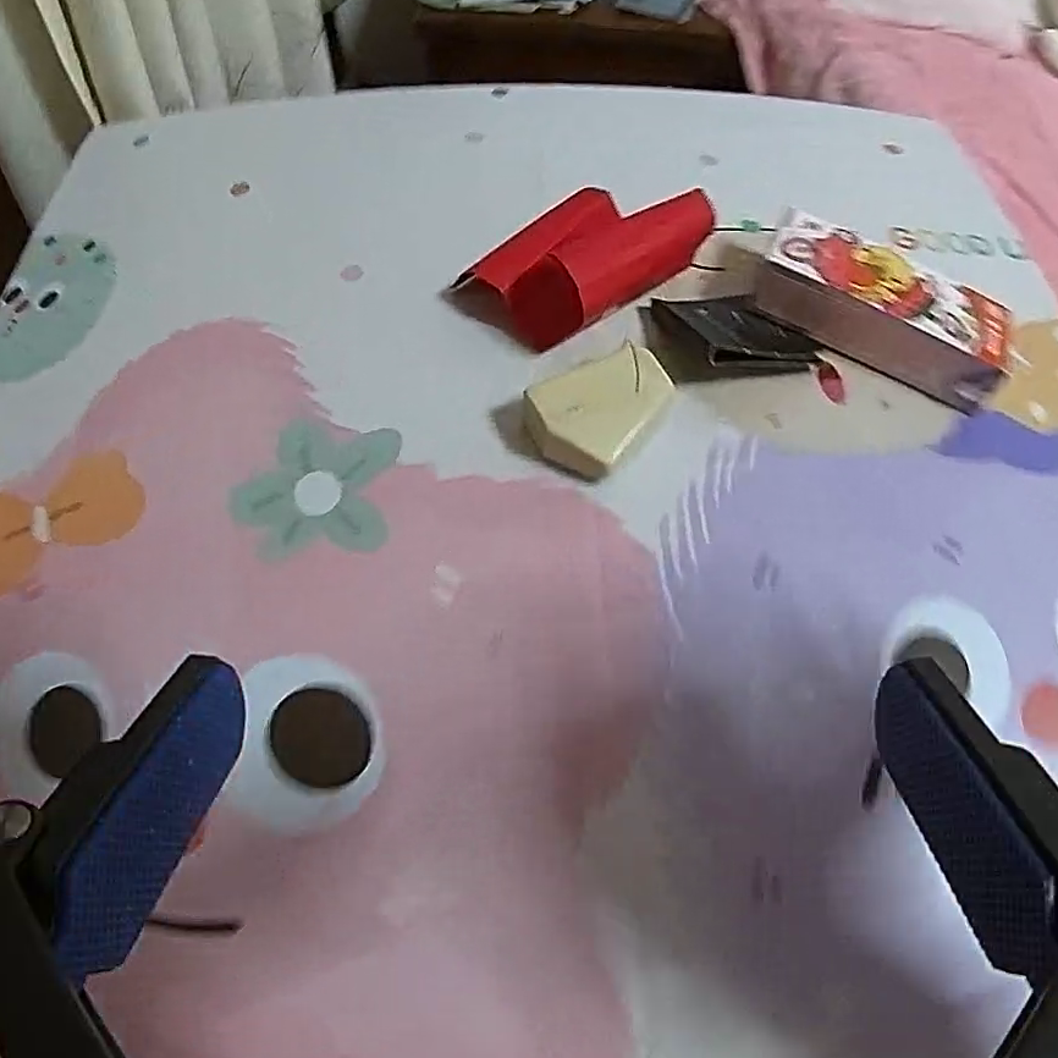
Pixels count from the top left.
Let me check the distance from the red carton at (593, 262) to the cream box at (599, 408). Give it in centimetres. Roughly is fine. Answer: About 7 centimetres
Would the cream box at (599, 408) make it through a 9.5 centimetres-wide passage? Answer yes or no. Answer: Yes
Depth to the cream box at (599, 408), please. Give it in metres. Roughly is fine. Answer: About 0.31 metres
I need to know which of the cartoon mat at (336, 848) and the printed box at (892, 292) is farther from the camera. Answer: The printed box
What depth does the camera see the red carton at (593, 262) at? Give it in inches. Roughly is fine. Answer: About 13 inches
